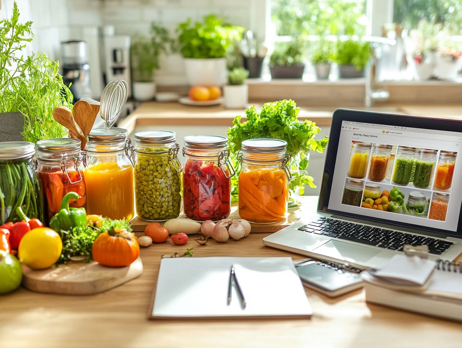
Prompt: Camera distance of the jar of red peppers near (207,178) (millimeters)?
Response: 1395 mm

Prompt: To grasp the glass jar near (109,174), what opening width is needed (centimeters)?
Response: 8.8 cm

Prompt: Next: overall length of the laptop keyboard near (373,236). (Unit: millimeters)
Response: 265 mm

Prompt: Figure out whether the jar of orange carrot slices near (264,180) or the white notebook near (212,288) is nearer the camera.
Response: the white notebook

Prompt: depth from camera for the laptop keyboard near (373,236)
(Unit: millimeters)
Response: 1345 mm

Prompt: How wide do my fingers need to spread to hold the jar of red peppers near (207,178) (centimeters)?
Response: 9.4 cm

